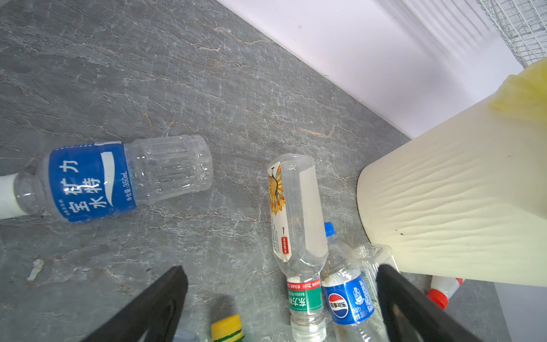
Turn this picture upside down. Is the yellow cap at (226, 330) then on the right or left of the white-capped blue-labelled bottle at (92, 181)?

Left

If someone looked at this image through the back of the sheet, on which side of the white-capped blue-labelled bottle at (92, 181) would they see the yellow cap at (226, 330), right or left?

Left

